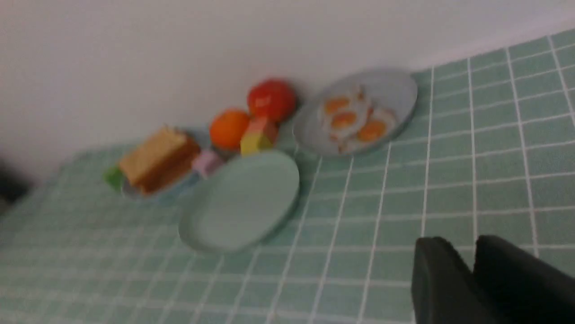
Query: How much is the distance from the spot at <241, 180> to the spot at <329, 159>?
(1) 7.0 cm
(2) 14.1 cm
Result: (2) 14.1 cm
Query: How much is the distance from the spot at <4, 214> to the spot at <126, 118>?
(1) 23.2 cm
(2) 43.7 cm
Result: (2) 43.7 cm
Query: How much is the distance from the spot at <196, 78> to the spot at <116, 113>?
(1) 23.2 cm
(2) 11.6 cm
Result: (1) 23.2 cm
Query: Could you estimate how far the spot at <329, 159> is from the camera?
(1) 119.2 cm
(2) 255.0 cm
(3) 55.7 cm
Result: (3) 55.7 cm
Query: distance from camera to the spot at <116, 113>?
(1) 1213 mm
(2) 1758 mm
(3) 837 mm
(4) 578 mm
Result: (3) 837 mm
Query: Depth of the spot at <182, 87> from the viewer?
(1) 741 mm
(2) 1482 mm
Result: (1) 741 mm
